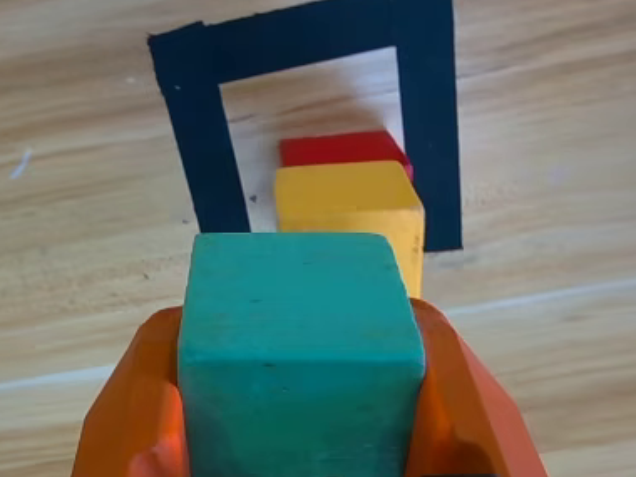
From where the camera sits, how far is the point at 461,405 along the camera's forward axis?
4.07 inches

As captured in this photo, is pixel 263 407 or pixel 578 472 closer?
pixel 263 407

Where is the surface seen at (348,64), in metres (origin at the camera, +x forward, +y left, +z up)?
(0.236, -0.010, 0.060)

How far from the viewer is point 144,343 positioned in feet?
0.388

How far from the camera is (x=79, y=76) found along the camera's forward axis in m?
0.228

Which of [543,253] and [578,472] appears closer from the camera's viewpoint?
[543,253]

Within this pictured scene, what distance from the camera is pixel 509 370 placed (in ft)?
0.983

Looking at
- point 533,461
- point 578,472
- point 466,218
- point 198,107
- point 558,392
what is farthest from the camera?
point 578,472

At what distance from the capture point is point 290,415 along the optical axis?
11.2 centimetres

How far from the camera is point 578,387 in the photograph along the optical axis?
0.307 metres

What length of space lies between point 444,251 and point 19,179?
168 millimetres

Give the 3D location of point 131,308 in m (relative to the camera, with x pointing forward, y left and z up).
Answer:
(0.269, 0.078, -0.030)

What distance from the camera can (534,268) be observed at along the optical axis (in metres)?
0.278

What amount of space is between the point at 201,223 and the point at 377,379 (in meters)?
0.159

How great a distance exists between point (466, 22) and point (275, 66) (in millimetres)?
66

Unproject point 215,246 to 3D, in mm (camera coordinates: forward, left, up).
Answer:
(128, 20, -2)

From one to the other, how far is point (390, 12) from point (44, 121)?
127mm

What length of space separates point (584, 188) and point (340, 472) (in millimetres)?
185

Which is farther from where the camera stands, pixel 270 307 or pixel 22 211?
pixel 22 211

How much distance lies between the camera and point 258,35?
229mm

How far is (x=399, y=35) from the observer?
0.233m

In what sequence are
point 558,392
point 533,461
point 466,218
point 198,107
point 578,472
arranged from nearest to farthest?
point 533,461
point 198,107
point 466,218
point 558,392
point 578,472

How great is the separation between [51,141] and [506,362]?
0.211m
